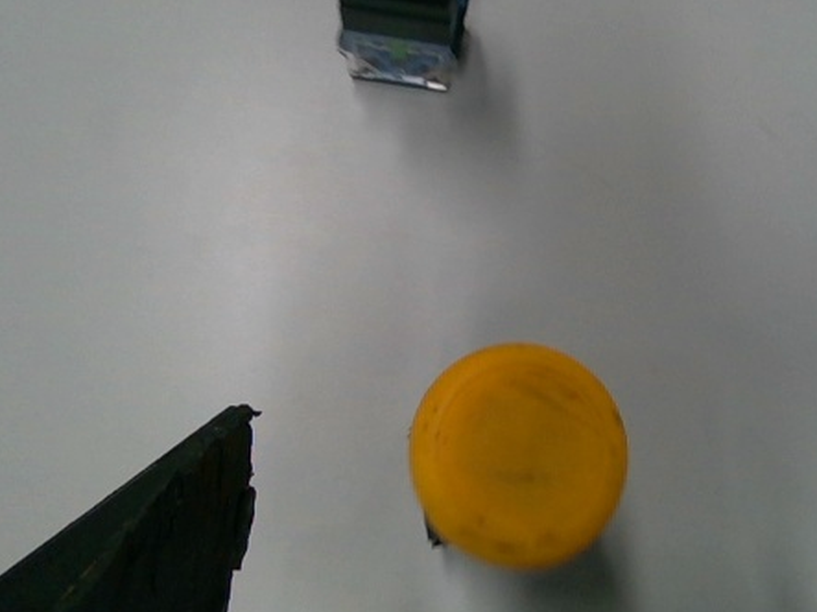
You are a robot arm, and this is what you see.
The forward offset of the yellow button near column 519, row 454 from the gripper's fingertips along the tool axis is 1.3 cm.
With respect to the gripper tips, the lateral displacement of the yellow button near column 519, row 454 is 0.3 cm left.
